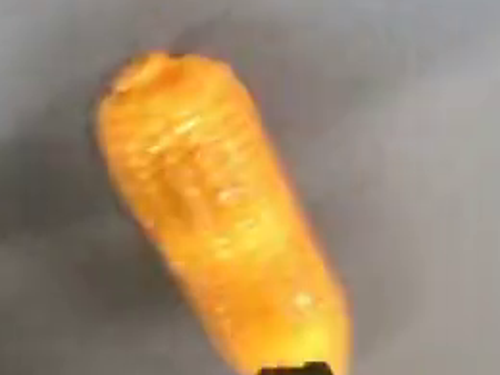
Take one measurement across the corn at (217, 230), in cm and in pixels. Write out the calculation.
Physical size ~ 4.3 cm
Edges: (164, 256), (294, 194)
Apparent size = sqrt((294 - 164)**2 + (256 - 194)**2) = 144 px
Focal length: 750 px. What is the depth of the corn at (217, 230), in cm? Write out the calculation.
Depth = focal length * physical size / apparent size = 750 * 4.3 / 144 = 22.4 cm
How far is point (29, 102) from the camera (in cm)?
24.5
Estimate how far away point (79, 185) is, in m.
0.254
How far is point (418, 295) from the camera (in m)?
0.264
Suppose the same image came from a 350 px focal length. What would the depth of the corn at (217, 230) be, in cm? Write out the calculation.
Depth = focal length * physical size / apparent size = 350 * 4.3 / 144 = 10.5 cm
